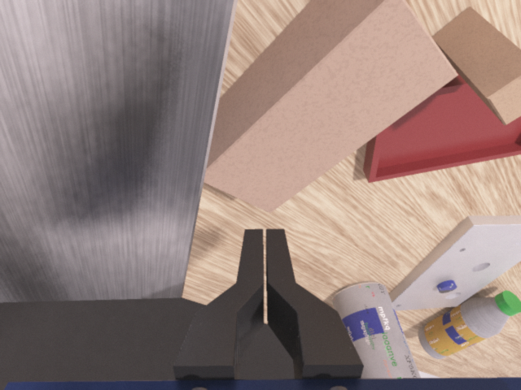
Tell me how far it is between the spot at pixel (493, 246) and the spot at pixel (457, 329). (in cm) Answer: 20
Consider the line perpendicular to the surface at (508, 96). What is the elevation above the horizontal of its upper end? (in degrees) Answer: 90
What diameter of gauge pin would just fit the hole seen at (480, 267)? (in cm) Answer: 2
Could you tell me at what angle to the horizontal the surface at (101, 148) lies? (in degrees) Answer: 0
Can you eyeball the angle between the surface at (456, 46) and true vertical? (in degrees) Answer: 0
